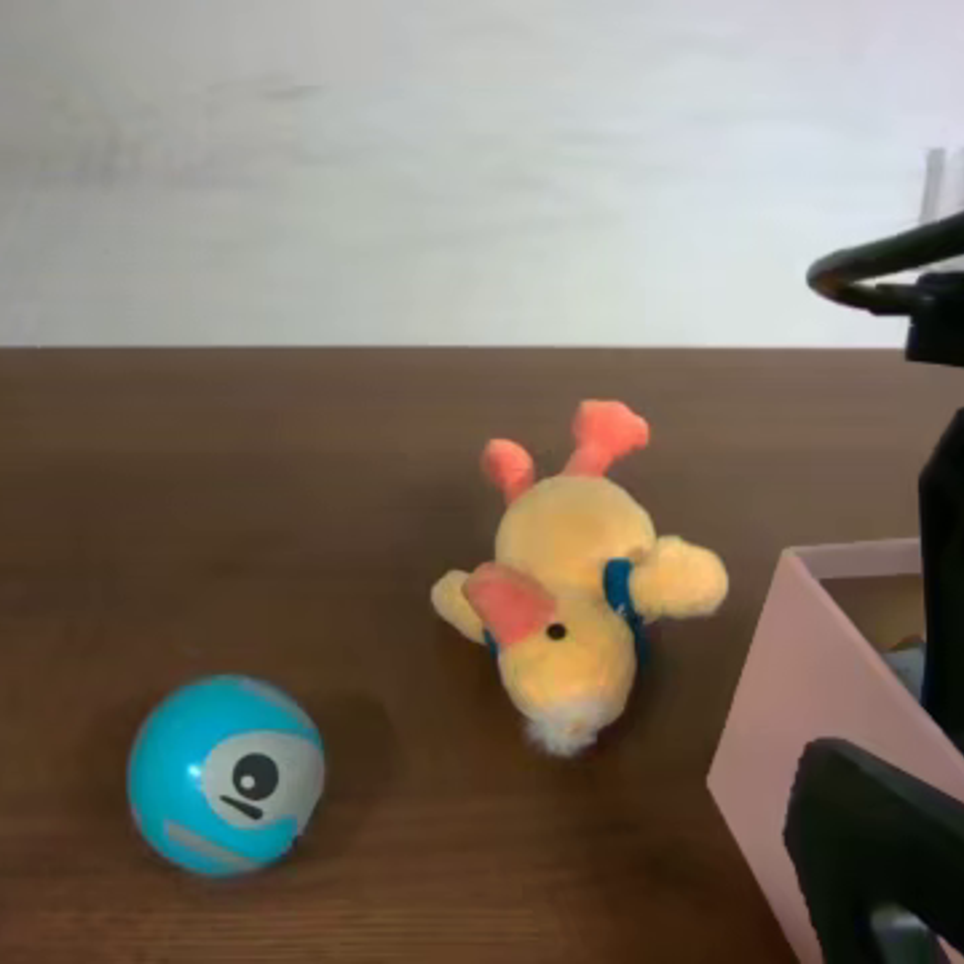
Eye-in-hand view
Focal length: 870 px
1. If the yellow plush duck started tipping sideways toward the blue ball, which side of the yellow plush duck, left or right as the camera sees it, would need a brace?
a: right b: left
b
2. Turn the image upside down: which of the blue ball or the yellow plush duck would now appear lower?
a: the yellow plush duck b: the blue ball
a
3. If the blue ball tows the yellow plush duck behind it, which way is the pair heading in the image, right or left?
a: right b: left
b
